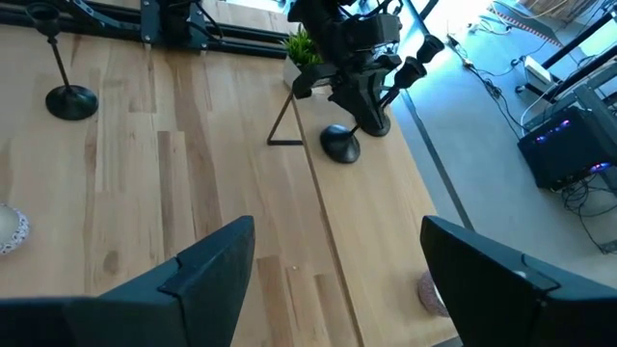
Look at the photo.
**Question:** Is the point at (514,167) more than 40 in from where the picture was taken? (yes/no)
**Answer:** yes

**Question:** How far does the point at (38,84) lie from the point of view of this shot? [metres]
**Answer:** roughly 0.51 m

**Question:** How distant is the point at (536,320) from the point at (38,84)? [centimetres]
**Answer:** roughly 69 cm

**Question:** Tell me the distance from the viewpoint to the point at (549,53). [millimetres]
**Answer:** roughly 3718 mm

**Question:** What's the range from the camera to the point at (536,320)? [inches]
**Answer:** roughly 2 in

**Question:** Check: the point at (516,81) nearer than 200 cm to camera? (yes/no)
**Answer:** no

